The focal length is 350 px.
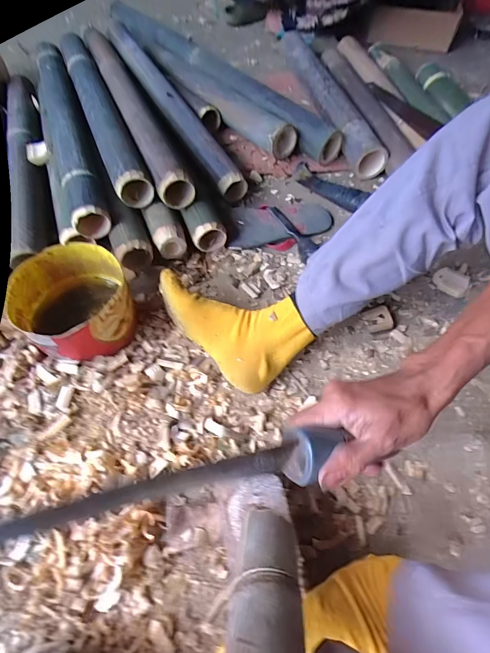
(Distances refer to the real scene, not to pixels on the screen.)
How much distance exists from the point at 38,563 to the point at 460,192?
1.999 feet

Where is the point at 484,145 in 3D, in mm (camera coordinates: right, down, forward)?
(246, -186, 364)

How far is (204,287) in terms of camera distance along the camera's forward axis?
602 mm

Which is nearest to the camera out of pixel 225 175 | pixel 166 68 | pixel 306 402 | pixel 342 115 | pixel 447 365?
pixel 447 365

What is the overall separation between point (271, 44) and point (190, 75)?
1.454 feet

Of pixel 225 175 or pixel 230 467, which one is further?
pixel 225 175

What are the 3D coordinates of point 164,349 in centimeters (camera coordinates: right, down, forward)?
(-11.9, 3.5, 52.8)

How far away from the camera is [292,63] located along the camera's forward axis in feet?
3.66

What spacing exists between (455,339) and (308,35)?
4.311 ft

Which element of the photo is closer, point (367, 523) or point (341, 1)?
point (367, 523)

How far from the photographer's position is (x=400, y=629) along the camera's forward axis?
27.5 cm

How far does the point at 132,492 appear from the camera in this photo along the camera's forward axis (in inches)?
8.41

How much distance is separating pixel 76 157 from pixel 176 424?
492mm

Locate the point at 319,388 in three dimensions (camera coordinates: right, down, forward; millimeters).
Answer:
(107, 89, 509)

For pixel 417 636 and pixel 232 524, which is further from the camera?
pixel 232 524

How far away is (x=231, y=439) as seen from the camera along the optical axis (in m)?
0.46

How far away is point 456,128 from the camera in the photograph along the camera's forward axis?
38.1 centimetres

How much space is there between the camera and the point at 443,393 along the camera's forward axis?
0.28 m

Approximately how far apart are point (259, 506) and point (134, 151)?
1.946 ft

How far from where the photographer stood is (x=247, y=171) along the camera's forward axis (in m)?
0.78

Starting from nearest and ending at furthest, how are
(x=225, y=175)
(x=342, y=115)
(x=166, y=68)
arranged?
(x=225, y=175) → (x=342, y=115) → (x=166, y=68)

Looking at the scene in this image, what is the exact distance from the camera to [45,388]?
0.48 meters

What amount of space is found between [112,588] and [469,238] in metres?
0.55
